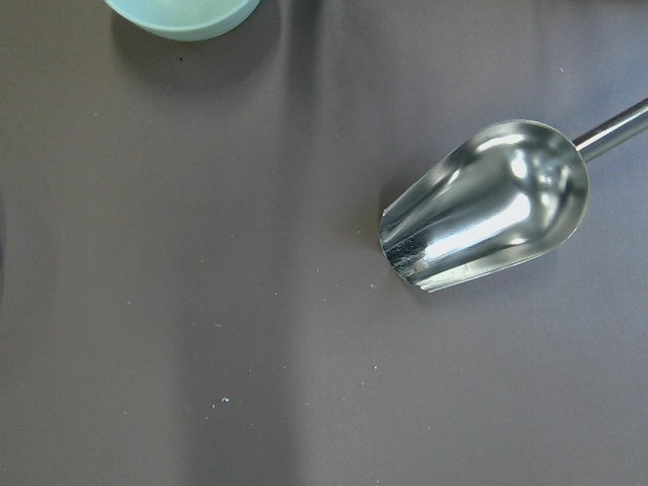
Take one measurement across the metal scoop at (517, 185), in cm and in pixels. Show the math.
True span ≈ 9.7 cm
Edge pixels: (497, 124), (541, 254)
Apparent span = √((541 − 497)² + (254 − 124)²) = 137 px
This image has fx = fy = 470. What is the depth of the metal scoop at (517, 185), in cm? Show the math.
Distance from the camera = focal length × true span / apparent span = 470 × 9.7 / 137 = 33.3 cm
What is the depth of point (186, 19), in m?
0.360
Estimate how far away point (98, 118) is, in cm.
37.2
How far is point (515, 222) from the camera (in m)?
0.338
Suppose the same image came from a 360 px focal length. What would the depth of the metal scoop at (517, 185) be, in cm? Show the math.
Distance from the camera = focal length × true span / apparent span = 360 × 9.7 / 137 = 25.5 cm
